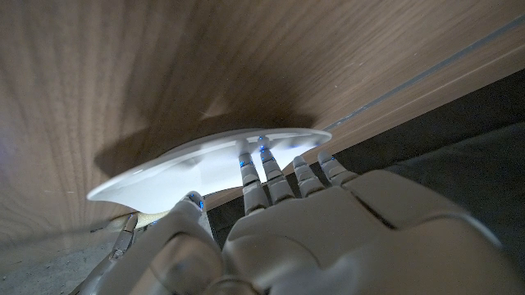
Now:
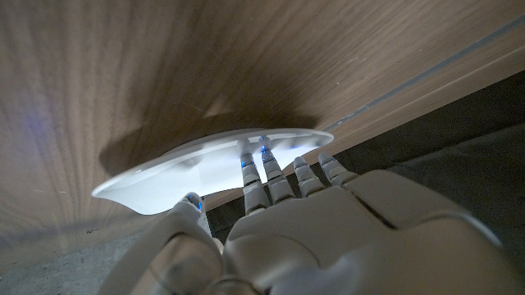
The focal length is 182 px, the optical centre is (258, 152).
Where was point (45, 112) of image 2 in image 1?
[61, 118]
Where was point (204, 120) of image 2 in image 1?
[204, 122]
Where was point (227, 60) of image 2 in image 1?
[231, 67]
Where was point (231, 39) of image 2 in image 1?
[235, 49]
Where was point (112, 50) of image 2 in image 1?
[126, 61]
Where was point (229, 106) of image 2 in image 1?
[231, 109]
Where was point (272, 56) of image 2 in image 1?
[273, 63]
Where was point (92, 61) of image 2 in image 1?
[106, 71]
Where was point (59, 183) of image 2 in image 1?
[68, 184]
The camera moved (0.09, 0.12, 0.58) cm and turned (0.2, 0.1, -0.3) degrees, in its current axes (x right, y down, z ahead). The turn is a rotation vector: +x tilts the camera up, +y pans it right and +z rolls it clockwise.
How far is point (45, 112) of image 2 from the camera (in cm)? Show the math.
Match in image 1: (61, 118)
Lens distortion: small
Without the rotation = (61, 118) rotated by (-0.2, -0.1, 0.3) degrees = (61, 118)
Parallax in x = 61 - 45 = 16 px
Pixels from centre = 61 - 258 = -197 px
Depth = (focal length · move right - pixels from centre · move ahead) / parallax = (182 · 0.09 - (-197) · 0.58) / 16 = (16.38 - (-114.26)) / 16 = 130.64 / 16 = 8.2 cm
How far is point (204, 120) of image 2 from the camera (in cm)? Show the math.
Match in image 1: (204, 122)
Lens distortion: small
Without the rotation = (204, 122) rotated by (-0.2, -0.1, 0.3) degrees = (204, 122)
Parallax in y = 122 - 120 = 2 px, too small to triangulate
Depth by eye ≈ 13.2 cm
